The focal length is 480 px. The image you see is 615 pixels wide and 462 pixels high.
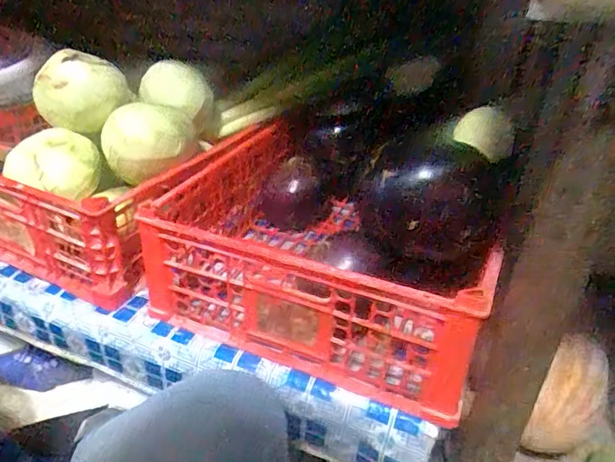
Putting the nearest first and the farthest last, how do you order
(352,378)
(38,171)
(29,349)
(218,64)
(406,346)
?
(406,346)
(352,378)
(38,171)
(218,64)
(29,349)

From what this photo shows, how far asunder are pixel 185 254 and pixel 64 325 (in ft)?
0.652

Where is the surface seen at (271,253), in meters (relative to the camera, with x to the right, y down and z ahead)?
(-0.034, 0.020, 0.446)

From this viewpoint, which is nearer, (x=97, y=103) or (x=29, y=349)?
(x=97, y=103)

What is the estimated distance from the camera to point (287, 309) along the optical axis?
48.2cm

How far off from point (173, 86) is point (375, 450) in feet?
1.748

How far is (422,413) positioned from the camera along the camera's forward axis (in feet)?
1.512

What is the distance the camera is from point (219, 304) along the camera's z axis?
519mm

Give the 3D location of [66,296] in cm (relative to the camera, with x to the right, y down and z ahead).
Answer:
(-29.6, 8.0, 57.4)

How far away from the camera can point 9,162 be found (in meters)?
0.544

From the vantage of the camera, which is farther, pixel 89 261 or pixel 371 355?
pixel 89 261

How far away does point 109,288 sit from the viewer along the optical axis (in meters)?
0.567

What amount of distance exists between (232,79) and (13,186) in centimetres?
35.0

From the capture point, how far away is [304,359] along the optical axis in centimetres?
50.7

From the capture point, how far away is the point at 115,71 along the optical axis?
59.3 centimetres

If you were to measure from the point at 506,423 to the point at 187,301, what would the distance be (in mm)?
341

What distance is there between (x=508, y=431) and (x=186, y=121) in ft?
1.622

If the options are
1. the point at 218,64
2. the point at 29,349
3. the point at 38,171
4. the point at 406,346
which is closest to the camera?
the point at 406,346

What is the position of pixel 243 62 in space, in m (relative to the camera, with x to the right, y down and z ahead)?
(-0.094, -0.245, 0.698)

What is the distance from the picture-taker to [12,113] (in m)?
0.729

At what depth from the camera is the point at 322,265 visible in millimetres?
430

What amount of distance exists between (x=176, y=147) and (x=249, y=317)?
0.738 ft
